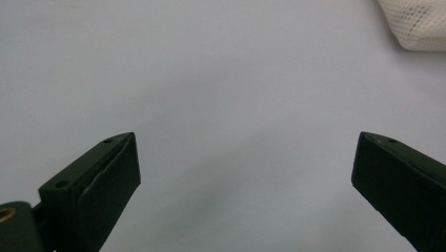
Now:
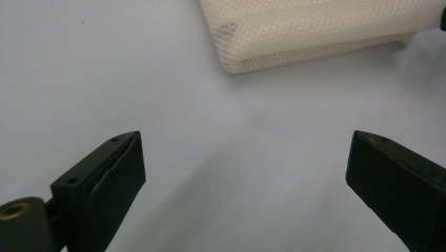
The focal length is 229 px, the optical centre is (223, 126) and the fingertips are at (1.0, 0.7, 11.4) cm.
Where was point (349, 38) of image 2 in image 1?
out of view
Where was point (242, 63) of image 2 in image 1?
[422, 40]
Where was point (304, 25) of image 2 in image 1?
out of view
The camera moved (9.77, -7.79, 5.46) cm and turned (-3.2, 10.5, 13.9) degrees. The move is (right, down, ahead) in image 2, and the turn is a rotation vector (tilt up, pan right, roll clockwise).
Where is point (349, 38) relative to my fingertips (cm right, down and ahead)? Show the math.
Match in image 1: out of view, so can't triangulate
Depth by eye ≈ 17.6 cm
Right of the camera = (x − centre x) × depth ÷ focal length = (349 − 223) × 17.6 ÷ 229 = 9.7 cm
Down from the camera = (y − centre y) × depth ÷ focal length = (38 − 126) × 17.6 ÷ 229 = -6.8 cm
From the fingertips = (right, down, depth) − fingertips = (9.7, -6.8, 17.6) − (1.0, 0.7, 11.4) = (8.7, -7.5, 6.2) cm
Between the fingers? no
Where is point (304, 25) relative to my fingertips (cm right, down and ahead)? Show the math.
Match in image 1: out of view, so can't triangulate
Depth by eye ≈ 16.3 cm
Right of the camera = (x − centre x) × depth ÷ focal length = (304 − 223) × 16.3 ÷ 229 = 5.8 cm
Down from the camera = (y − centre y) × depth ÷ focal length = (25 − 126) × 16.3 ÷ 229 = -7.2 cm
From the fingertips = (right, down, depth) − fingertips = (5.8, -7.2, 16.3) − (1.0, 0.7, 11.4) = (4.8, -7.9, 4.9) cm
Between the fingers? no
